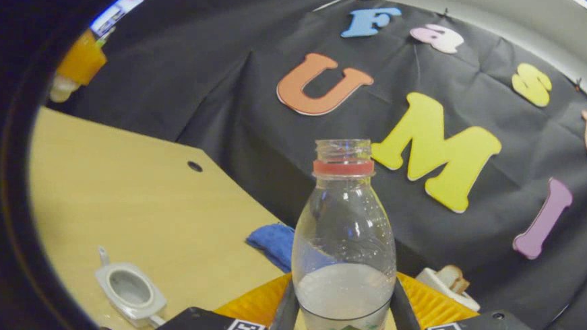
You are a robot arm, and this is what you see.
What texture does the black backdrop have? Creased and wrinkled fabric
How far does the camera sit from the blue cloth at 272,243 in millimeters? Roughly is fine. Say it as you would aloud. Three hundred eighty-four millimetres
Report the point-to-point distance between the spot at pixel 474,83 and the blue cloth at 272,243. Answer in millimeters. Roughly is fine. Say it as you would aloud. Eight hundred eighty-six millimetres
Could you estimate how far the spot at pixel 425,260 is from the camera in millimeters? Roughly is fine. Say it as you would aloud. Four hundred fifty-nine millimetres
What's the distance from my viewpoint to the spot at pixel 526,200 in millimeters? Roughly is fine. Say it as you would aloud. Three hundred thirty millimetres
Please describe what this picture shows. A clear plastic bottle without a cap is held by a gripper near a light wooden table, with colourful letters attached to a black fabric backdrop.
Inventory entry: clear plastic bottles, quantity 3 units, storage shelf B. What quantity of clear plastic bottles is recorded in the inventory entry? The recorded quantity is 3 units.
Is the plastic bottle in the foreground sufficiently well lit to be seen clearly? Yes, the bottle is well lit and can be seen clearly.
